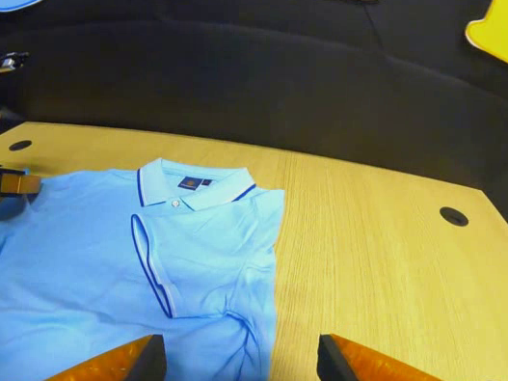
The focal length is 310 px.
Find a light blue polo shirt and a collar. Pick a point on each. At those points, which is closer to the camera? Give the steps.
Light blue polo shirt: at (129, 257), depth ~ 31.7 cm
Collar: at (232, 184), depth ~ 43.9 cm
Comparison: 31.7 < 43.9
Closer to the camera: light blue polo shirt
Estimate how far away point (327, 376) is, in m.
0.12
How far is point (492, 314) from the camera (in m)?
0.25
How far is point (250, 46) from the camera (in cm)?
41.5
